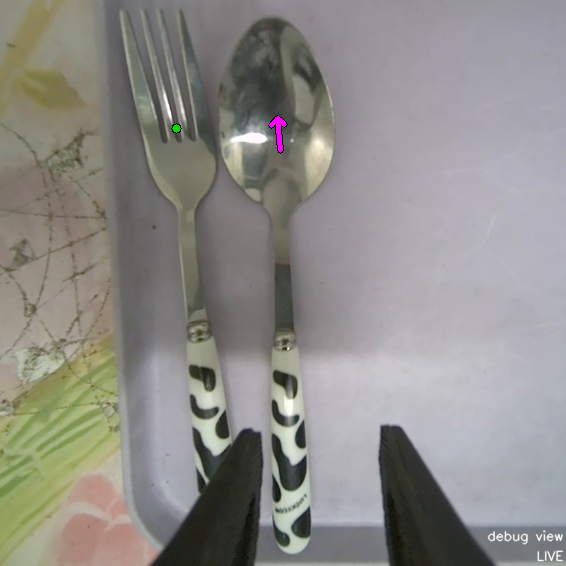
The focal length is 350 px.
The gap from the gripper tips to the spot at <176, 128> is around 0.105 metres.
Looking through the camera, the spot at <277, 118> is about 0.113 metres away.
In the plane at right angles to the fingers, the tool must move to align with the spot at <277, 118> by 0.015 metres to the left and 0.074 metres up.
